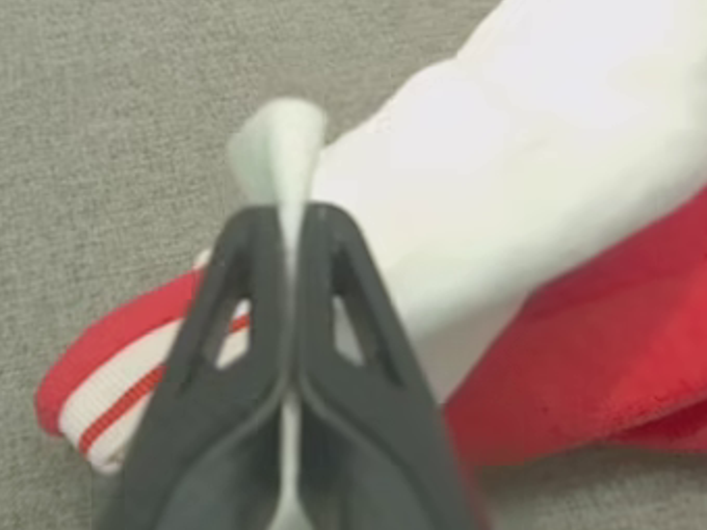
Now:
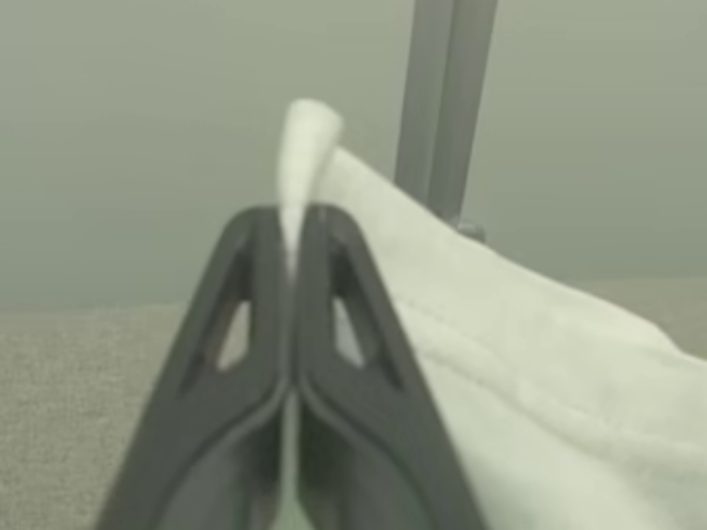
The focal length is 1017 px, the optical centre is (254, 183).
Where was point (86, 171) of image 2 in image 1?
out of view
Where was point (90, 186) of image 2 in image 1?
out of view
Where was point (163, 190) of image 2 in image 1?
out of view
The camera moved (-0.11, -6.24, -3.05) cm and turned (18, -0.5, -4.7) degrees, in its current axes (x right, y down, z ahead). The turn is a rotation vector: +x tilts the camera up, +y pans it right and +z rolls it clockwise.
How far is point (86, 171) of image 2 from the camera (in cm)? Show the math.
In image 1: out of view, so can't triangulate
Depth by eye ≈ 73.5 cm
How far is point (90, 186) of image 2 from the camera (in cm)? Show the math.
In image 1: out of view, so can't triangulate
Depth by eye ≈ 74.0 cm
